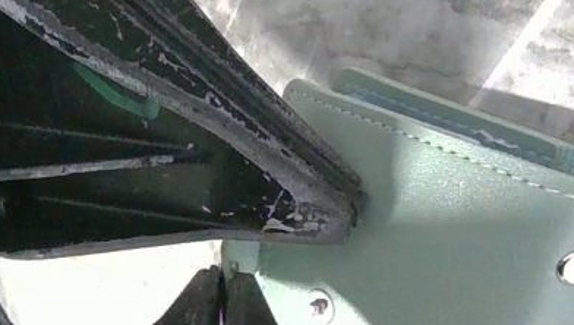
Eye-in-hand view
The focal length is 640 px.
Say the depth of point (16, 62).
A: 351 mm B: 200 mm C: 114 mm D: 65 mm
C
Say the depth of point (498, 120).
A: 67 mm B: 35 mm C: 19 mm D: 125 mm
D
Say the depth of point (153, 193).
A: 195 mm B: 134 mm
B
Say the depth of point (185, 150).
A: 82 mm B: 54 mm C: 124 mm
C
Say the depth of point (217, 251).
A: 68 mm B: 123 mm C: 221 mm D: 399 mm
C
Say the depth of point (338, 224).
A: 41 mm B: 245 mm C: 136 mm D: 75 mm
C
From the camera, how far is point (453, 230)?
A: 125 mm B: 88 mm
A
